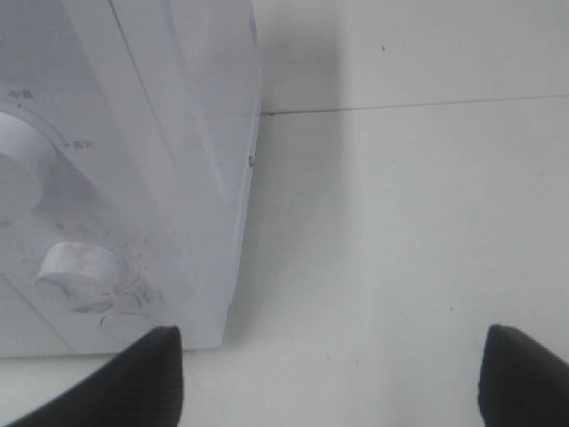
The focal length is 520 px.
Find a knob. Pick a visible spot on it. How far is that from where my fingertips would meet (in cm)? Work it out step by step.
Where the fingertips would meet: at (332, 363), depth ≈ 12.0 cm
Knob: at (28, 155), depth ≈ 18.6 cm
Forward = object depth - fingertip depth = 18.6 - 12.0 = 6.6 cm
Right of the fingertips ≈ -10.8 cm
Down from the fingertips ≈ -5.7 cm
Distance = sqrt(forward^2 + right^2 + down^2) = sqrt(6.6^2 + (-10.8)^2 + (-5.7)^2) = 13.9 cm
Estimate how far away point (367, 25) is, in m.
0.594
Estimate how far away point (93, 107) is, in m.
0.185
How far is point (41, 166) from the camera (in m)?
0.191
